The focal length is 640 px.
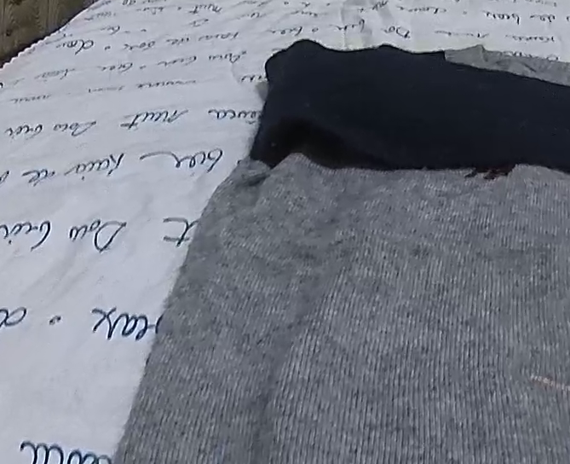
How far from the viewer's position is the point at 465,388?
188 millimetres

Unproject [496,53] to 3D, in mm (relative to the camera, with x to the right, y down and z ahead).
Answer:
(156, -143, 460)

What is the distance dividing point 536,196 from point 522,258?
2.00 inches

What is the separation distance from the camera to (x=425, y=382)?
0.193 m

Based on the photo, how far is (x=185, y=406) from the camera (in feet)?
0.647

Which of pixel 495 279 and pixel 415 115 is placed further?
pixel 415 115

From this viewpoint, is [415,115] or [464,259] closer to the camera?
[464,259]

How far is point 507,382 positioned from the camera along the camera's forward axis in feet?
0.614

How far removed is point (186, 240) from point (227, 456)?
0.128 m

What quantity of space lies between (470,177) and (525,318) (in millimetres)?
103

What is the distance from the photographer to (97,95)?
47.7 cm

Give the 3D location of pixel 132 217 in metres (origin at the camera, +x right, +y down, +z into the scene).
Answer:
(-0.075, -0.009, 0.308)

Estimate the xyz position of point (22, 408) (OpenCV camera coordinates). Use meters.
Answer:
(-0.096, 0.058, 0.209)

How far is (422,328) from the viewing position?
214mm

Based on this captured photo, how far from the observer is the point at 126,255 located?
280 millimetres

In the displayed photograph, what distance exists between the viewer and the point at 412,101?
33.8 cm

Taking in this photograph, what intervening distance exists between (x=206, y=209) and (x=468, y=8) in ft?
1.404

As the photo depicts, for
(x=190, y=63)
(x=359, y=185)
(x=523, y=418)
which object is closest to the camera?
(x=523, y=418)

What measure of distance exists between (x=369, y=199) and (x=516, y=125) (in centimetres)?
10.4

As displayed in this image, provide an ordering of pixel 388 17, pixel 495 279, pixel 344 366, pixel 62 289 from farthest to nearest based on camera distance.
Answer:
pixel 388 17 > pixel 62 289 > pixel 495 279 > pixel 344 366

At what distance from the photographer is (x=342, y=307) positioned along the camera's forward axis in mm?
220

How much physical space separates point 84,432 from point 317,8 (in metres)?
0.535

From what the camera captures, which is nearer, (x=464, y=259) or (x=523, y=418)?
(x=523, y=418)
